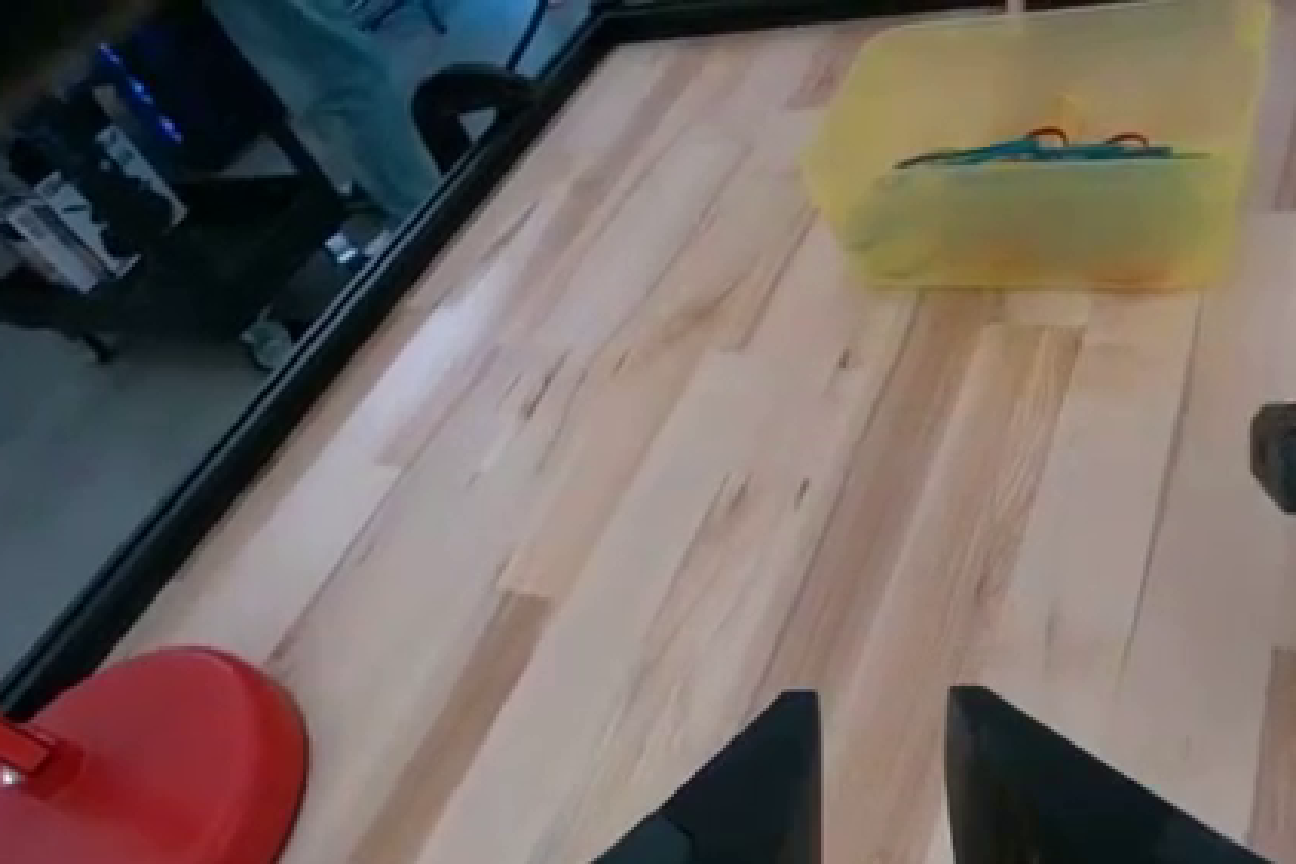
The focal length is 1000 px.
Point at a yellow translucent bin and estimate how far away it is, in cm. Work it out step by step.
Pixel: (1132, 65)
Opposite edges: (810, 145), (1251, 145)
Apparent span = 1251 - 810 = 441 px
Real span ≈ 19.2 cm
Depth = focal length * real span / apparent span = 1000 * 19.2 / 441 = 43.5 cm
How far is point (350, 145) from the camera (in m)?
2.277
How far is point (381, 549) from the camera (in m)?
0.459
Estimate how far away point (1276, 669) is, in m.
0.312
